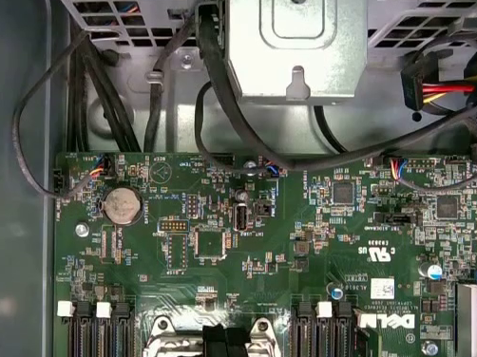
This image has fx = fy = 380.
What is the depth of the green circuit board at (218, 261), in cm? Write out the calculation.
Actual size: about 22.7 cm
Endpoints: (55, 241), (456, 290)
Apparent size = sqrt((456 - 55)^2 + (290 - 241)^2) = 404 px
Depth = focal length * actual size / apparent size = 380 * 22.7 / 404 = 21.4 cm
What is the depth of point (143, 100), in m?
0.231
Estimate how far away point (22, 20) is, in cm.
18.0
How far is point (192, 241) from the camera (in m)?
0.211
